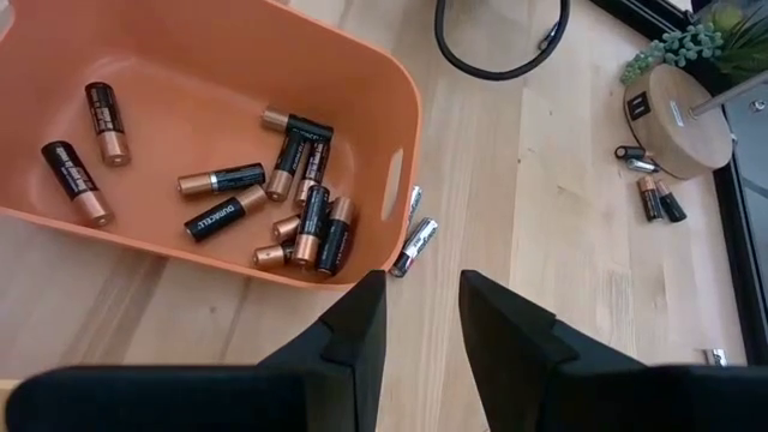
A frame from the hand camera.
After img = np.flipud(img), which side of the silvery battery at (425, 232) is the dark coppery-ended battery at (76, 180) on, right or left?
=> left
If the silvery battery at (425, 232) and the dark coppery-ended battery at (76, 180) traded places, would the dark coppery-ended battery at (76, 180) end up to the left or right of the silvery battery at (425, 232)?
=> right
